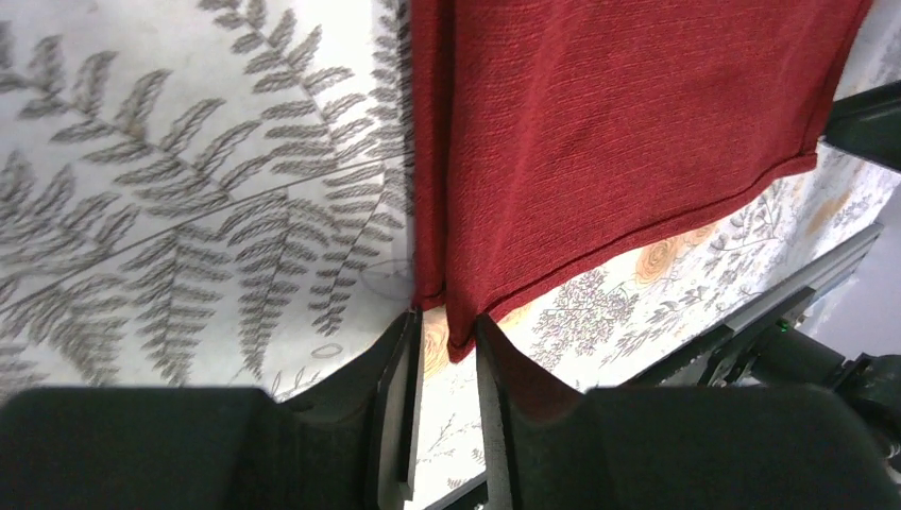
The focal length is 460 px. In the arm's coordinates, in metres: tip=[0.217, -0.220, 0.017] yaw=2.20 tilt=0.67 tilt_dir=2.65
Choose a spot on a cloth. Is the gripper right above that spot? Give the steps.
Cloth: pixel (614, 116)
Where the gripper would land: (445, 317)
Offset right in the picture ≈ 0.076 m
Offset up in the picture ≈ 0.052 m
Picture right, in the arm's axes = (cos(yaw), sin(yaw)) = (cos(2.20), sin(2.20)) = (-0.589, 0.808)
Picture up, in the arm's axes = (-sin(yaw), cos(yaw)) = (-0.808, -0.589)
Move = offset right × picture right + offset up × picture up = 0.076 × (-0.589, 0.808) + 0.052 × (-0.808, -0.589) = (-0.087, 0.031) m
Goal = tip + move = (0.217, -0.220) + (-0.087, 0.031) = (0.130, -0.189) m
Length of the move = √((-0.087)² + 0.031²) = 0.092 m
Lined up (within 0.02 m)? 0.092 ≥ 0.02, so no
